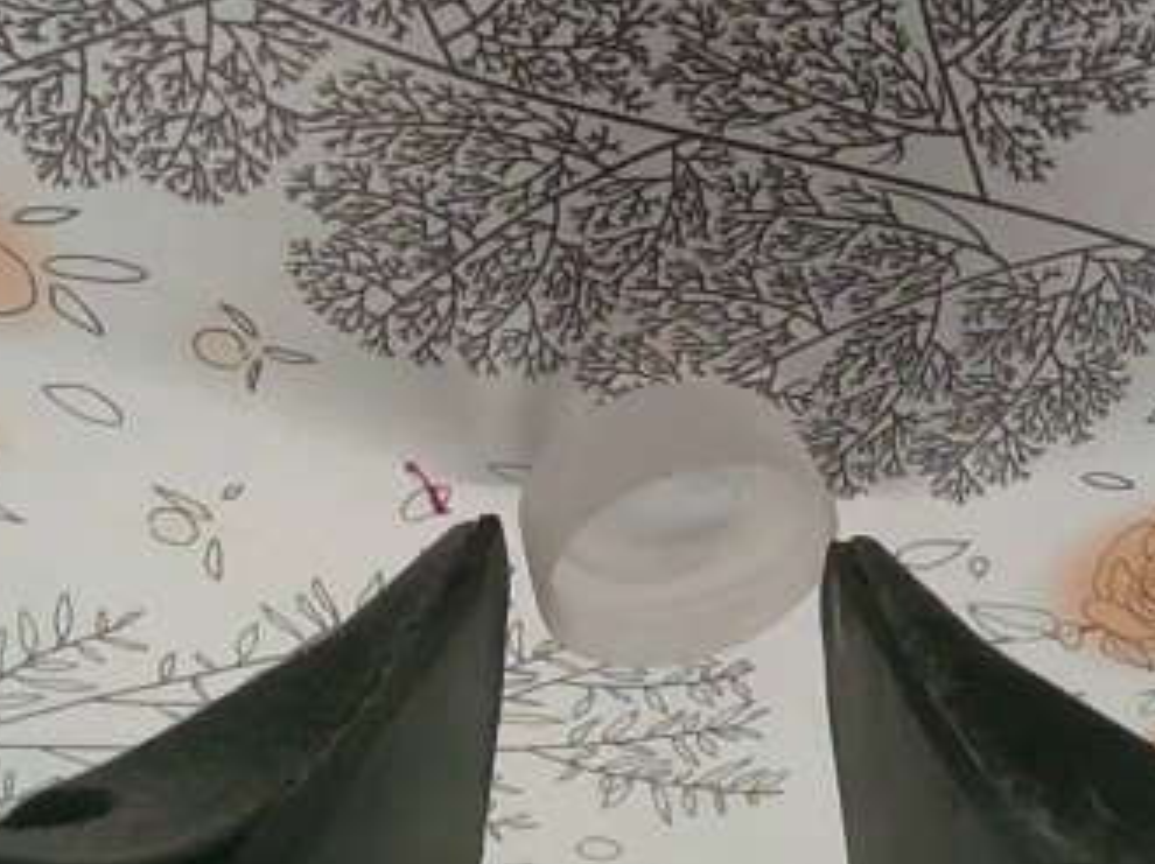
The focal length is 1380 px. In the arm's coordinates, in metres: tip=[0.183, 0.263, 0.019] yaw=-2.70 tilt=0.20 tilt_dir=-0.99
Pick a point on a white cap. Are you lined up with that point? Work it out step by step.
White cap: pixel (673, 512)
Going straight down, the gripper lands at: (662, 559)
Error right in the picture ≈ 0.001 m
Error up in the picture ≈ 0.009 m
Picture right, in the arm's axes = (cos(yaw), sin(yaw)) = (cos(-2.70), sin(-2.70)) = (-0.904, -0.427)
Picture up, in the arm's axes = (-sin(yaw), cos(yaw)) = (0.427, -0.904)
Move = error right * picture right + error up * picture up = 0.001 * (-0.904, -0.427) + 0.009 * (0.427, -0.904) = (0.003, -0.009) m
New position = tip + move = (0.183, 0.263) + (0.003, -0.009) = (0.186, 0.254) m
Distance to move = sqrt(0.003^2 + (-0.009)^2) = 0.009 m
Lined up (within 0.02 m)? 0.009 < 0.02, so yes
